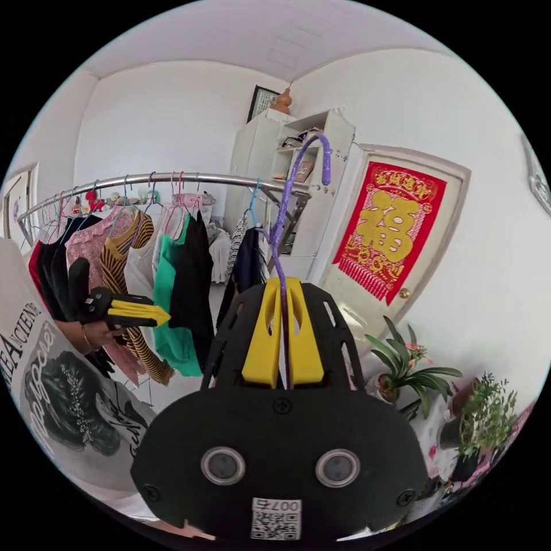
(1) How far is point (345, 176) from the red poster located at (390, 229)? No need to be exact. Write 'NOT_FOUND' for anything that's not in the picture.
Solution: 59 cm
